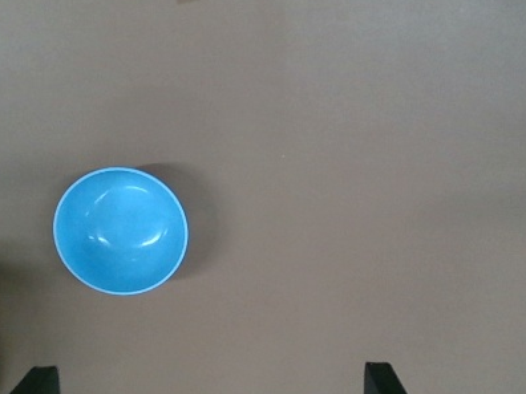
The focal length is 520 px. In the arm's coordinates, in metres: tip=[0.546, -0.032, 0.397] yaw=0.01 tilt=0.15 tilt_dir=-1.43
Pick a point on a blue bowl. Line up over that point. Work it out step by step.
Blue bowl: pixel (120, 223)
Where the gripper would land: (229, 151)
Offset right in the image ≈ -0.122 m
Offset up in the image ≈ -0.075 m
Image right, in the arm's axes = (cos(yaw), sin(yaw)) = (cos(0.01), sin(0.01)) = (1.000, 0.010)
Image up, in the arm's axes = (-sin(yaw), cos(yaw)) = (-0.010, 1.000)
Move = offset right × image right + offset up × image up = -0.122 × (1.000, 0.010) + (-0.075) × (-0.010, 1.000) = (-0.121, -0.076) m
New position = tip + move = (0.546, -0.032) + (-0.121, -0.076) = (0.425, -0.108) m
Length of the move = √((-0.121)² + (-0.076)²) = 0.143 m
Lined up before the move (within 0.02 m)? 0.143 ≥ 0.02, so no
